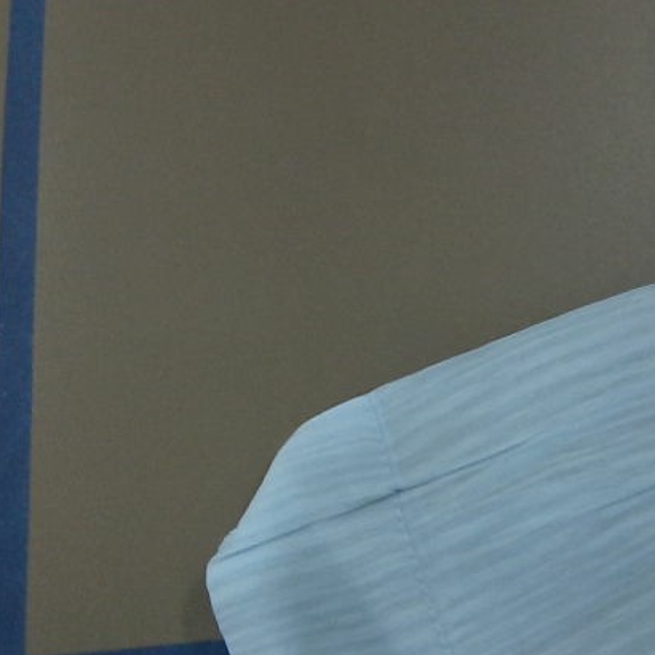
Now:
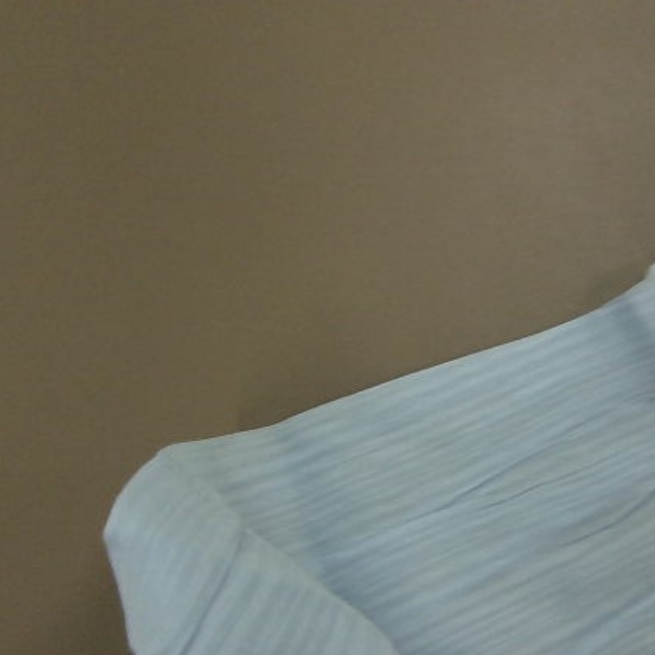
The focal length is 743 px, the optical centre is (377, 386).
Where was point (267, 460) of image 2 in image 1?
out of view
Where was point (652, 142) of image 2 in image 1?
out of view
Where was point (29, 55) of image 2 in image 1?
out of view
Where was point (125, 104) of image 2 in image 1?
out of view
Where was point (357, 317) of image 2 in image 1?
out of view
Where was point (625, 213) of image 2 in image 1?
out of view
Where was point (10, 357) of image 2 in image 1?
[362, 179]
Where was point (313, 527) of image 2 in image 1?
out of view
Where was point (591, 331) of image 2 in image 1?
out of view
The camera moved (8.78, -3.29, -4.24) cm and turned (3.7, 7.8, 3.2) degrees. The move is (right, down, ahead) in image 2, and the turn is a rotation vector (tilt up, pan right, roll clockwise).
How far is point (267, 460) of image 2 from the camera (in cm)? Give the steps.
Match in image 1: out of view, so can't triangulate
Estimated depth ~ 24.9 cm
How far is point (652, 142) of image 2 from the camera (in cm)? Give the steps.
Match in image 1: out of view, so can't triangulate
Estimated depth ~ 32.0 cm
